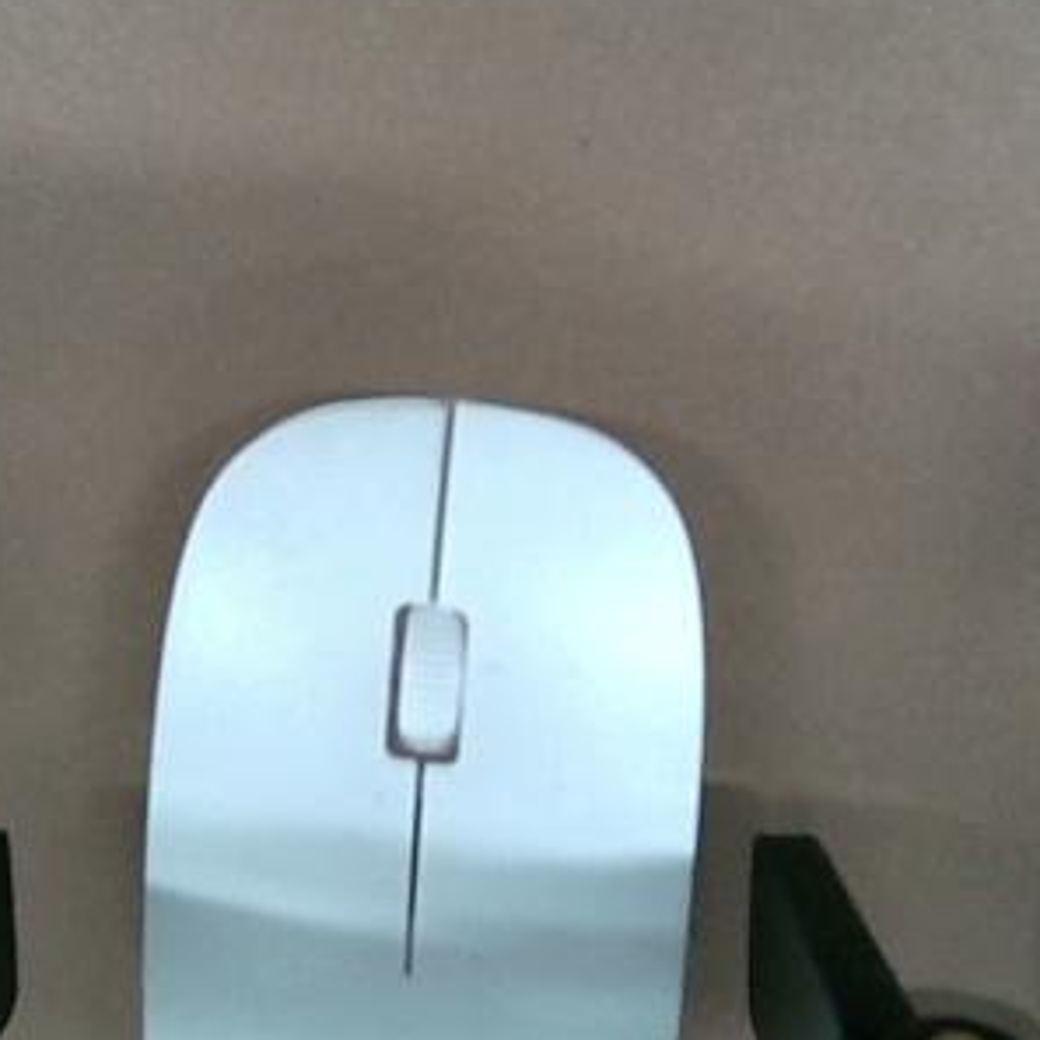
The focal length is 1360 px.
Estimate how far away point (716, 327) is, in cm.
14.7
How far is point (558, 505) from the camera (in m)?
0.134
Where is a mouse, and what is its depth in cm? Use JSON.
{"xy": [428, 786], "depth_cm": 13.3}
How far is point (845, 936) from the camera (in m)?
0.130
